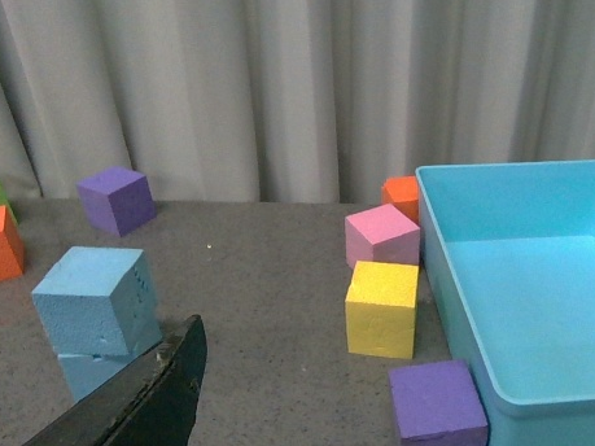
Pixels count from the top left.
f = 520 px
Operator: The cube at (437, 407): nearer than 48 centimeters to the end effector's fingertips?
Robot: Yes.
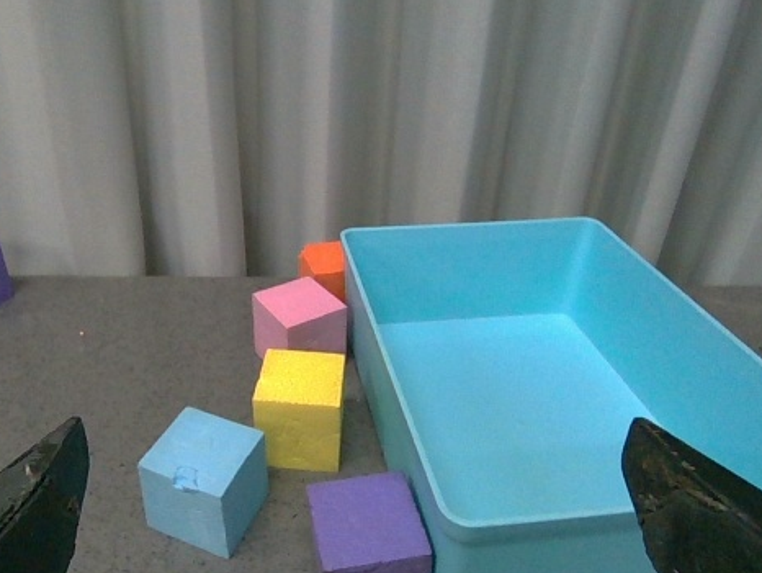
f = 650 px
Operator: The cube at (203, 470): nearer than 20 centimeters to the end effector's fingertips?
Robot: No.
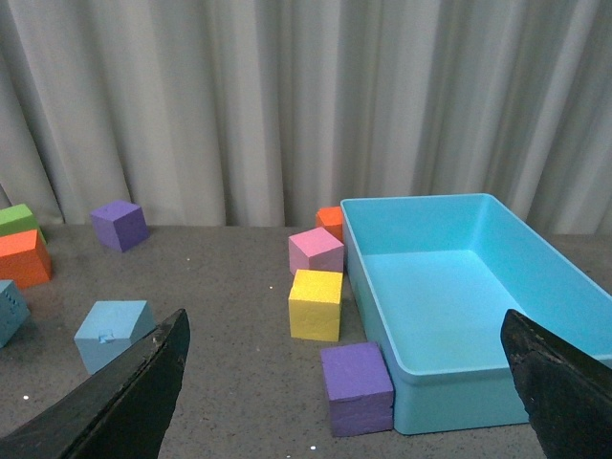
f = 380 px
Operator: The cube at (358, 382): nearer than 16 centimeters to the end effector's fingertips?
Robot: No.
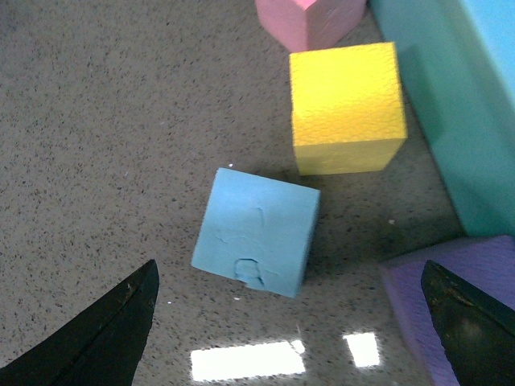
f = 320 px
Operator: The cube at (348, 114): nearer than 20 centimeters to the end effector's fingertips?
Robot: Yes.
